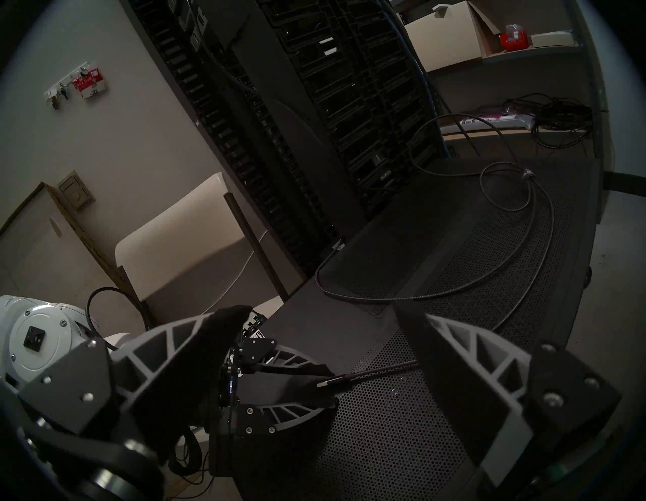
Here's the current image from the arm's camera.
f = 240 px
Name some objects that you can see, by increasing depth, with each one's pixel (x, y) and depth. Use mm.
1. black cable bundle: [413, 364]; 220 mm
2. black server rack: [314, 108]; 380 mm
3. red object: [522, 43]; 688 mm
4. beige chair: [195, 257]; 770 mm
5. open cardboard box: [461, 32]; 810 mm

